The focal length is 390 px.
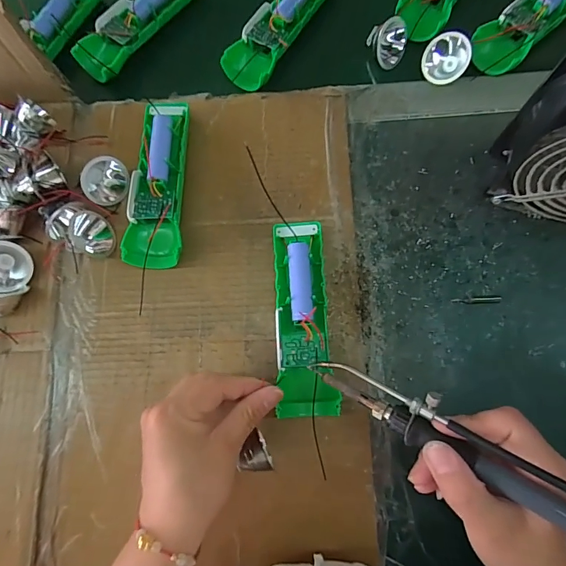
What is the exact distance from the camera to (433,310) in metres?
0.332

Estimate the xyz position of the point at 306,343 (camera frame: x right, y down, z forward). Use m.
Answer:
(0.019, 0.048, 0.304)

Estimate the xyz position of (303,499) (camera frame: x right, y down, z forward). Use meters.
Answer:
(0.016, 0.172, 0.305)

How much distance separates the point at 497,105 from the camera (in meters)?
0.348

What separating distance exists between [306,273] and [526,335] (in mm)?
190

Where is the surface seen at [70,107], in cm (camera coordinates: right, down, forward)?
(-20.6, -17.0, 37.2)

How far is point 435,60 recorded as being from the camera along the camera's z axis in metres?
0.362

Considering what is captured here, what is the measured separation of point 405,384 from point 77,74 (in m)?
0.449

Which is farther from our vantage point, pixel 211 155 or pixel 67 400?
pixel 211 155

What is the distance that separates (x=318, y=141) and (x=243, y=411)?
0.245 m

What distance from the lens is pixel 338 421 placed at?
31.5 cm

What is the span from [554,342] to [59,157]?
1.530ft

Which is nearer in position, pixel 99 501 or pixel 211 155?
pixel 99 501

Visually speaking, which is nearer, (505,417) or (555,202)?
(505,417)

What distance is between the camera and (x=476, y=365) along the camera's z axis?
12.74 inches

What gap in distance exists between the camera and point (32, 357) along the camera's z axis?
1.076 ft

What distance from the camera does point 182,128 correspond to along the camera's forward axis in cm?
35.5

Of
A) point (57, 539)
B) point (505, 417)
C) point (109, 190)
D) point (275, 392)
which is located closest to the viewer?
point (505, 417)

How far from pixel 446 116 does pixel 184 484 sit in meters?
0.364

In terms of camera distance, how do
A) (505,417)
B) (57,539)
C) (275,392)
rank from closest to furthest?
(505,417) → (275,392) → (57,539)

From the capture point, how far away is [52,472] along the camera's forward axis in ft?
1.008

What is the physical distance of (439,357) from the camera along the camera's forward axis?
1.064 ft

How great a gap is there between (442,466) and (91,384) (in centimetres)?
27.5
